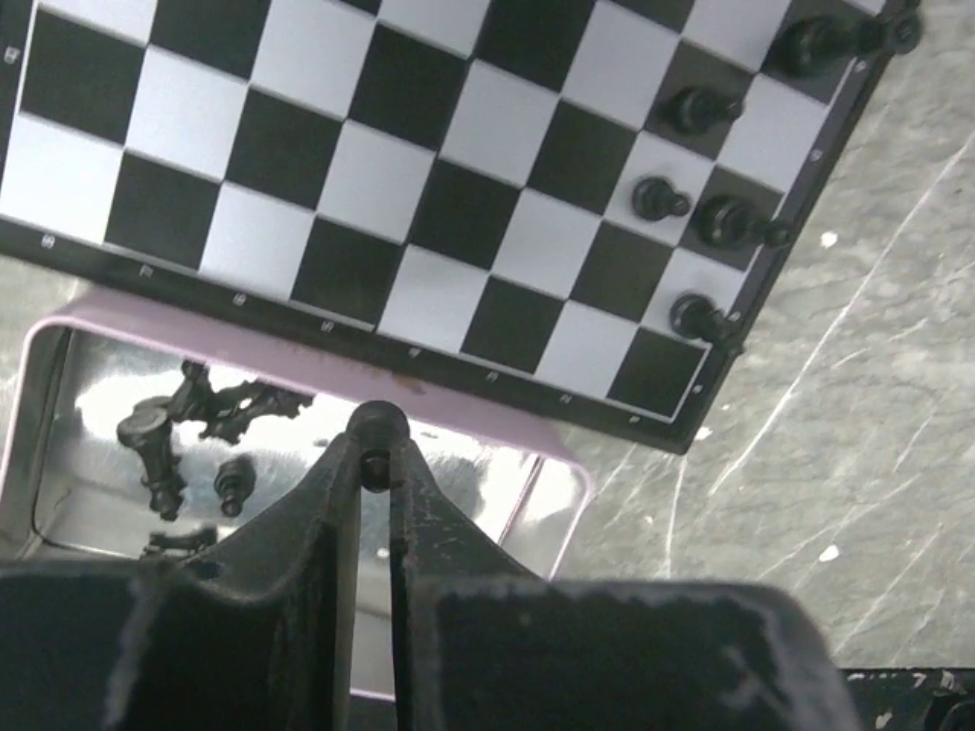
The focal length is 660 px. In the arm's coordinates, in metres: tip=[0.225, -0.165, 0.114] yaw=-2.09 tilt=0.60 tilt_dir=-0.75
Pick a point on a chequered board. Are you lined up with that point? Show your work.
Chequered board: pixel (369, 160)
Spot straight below the gripper: (350, 340)
Gap right in the picture ≈ 0.007 m
Gap up in the picture ≈ 0.063 m
Picture right, in the arm's axes = (cos(yaw), sin(yaw)) = (cos(-2.09), sin(-2.09)) = (-0.496, -0.868)
Picture up, in the arm's axes = (-sin(yaw), cos(yaw)) = (0.868, -0.496)
Move = gap right × picture right + gap up × picture up = 0.007 × (-0.496, -0.868) + 0.063 × (0.868, -0.496) = (0.051, -0.037) m
Goal = tip + move = (0.225, -0.165) + (0.051, -0.037) = (0.276, -0.202) m
Distance to move = √(0.051² + (-0.037)²) = 0.063 m
Lined up (within 0.02 m)? 0.063 ≥ 0.02, so no
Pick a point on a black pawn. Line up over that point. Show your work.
Black pawn: pixel (657, 201)
Spot straight below the gripper: (350, 340)
Gap right in the picture ≈ 0.108 m
Gap up in the picture ≈ 0.049 m
Picture right, in the arm's axes = (cos(yaw), sin(yaw)) = (cos(-2.09), sin(-2.09)) = (-0.496, -0.868)
Picture up, in the arm's axes = (-sin(yaw), cos(yaw)) = (0.868, -0.496)
Move = gap right × picture right + gap up × picture up = 0.108 × (-0.496, -0.868) + 0.049 × (0.868, -0.496) = (-0.011, -0.118) m
Goal = tip + move = (0.225, -0.165) + (-0.011, -0.118) = (0.214, -0.283) m
Distance to move = √((-0.011)² + (-0.118)²) = 0.119 m
Lined up already (within 0.02 m)? 0.119 ≥ 0.02, so no
